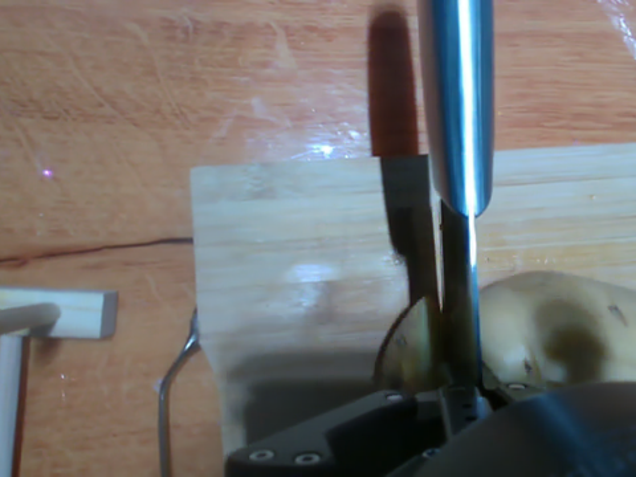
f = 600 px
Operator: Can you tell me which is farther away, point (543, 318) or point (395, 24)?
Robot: Point (395, 24).
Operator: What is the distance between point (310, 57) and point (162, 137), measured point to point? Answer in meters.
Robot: Around 0.079 m.
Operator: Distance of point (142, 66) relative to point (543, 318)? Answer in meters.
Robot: Around 0.211 m.
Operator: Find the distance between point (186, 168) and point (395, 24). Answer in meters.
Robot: Around 0.123 m.
